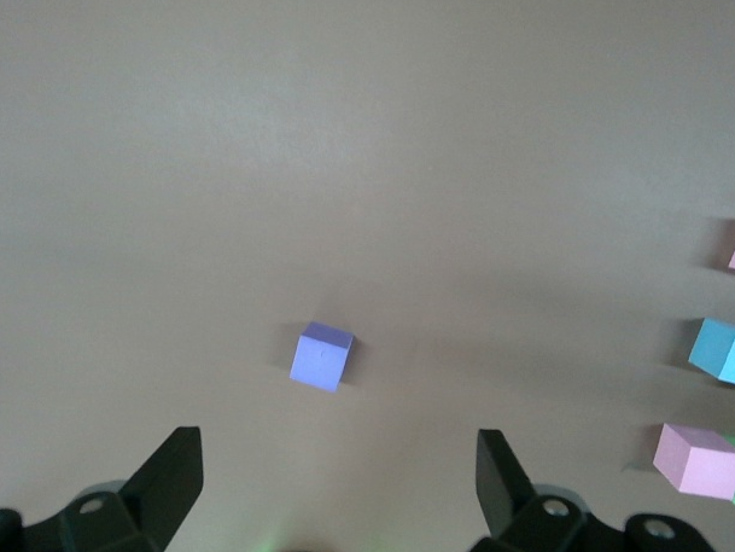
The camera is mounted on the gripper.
please estimate depth for the spot at (100,384) -> 0.672 meters
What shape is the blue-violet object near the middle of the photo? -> It is shaped like a cube.
Give an estimate of the distance between the spot seen at (340,129) and the purple cube seen at (322,356). -> 0.281 meters
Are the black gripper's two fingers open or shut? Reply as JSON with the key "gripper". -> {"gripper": "open"}
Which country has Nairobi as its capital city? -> Nairobi is the capital city of Kenya.
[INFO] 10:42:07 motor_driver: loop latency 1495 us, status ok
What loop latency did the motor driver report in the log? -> The motor driver reported a loop latency of 1495 us.
How far back from the lens is the spot seen at (340,129)? -> 0.581 meters
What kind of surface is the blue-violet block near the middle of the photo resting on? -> It is resting on a plain, smooth, greyish surface.
